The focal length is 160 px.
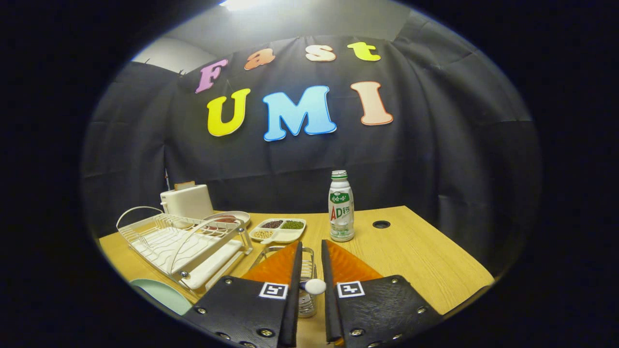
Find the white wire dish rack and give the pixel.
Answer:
(183,241)

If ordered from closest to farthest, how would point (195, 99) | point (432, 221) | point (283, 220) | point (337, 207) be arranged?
point (337, 207) → point (283, 220) → point (432, 221) → point (195, 99)

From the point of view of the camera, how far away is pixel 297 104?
0.681m

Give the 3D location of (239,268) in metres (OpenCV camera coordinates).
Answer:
(-0.159, 0.214, 0.258)

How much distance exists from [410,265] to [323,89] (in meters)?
0.842

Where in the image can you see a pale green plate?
(162, 296)

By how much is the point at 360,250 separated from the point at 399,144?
58.2cm

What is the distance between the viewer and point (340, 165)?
27.13 inches

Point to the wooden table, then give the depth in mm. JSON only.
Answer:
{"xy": [416, 256], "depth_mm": 236}

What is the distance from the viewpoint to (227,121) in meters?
0.713

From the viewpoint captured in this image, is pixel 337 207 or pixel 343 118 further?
pixel 343 118

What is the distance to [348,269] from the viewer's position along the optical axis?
8.7 centimetres

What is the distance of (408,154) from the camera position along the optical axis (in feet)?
2.127

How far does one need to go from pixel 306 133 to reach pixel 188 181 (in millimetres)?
780

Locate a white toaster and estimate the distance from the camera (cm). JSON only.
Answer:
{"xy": [186, 200], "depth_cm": 44.6}

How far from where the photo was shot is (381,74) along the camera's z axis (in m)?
0.626

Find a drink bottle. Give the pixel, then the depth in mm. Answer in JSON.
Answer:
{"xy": [341, 208], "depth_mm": 352}

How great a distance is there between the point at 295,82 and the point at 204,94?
64.0cm

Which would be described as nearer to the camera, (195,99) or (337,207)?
(337,207)

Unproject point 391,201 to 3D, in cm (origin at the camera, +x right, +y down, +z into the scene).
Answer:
(36.5, 11.3, 68.1)

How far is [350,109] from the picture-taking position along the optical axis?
66.3 cm

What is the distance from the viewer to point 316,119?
2.232 ft

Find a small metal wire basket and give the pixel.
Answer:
(306, 270)
